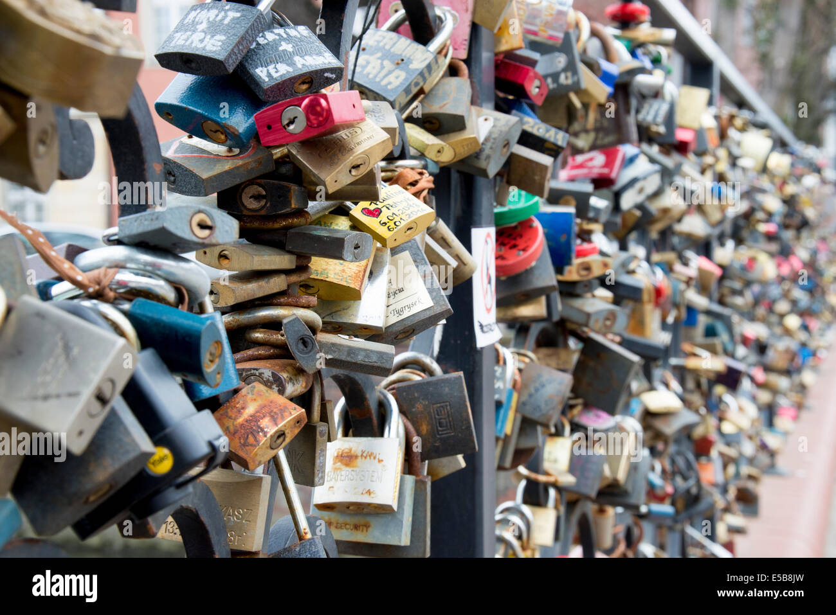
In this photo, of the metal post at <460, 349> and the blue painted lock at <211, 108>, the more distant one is the metal post.
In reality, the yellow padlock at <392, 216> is 1.7 in wide.
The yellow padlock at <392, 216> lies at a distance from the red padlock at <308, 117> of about 3.7 in.
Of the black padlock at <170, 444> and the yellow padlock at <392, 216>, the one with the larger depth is the yellow padlock.
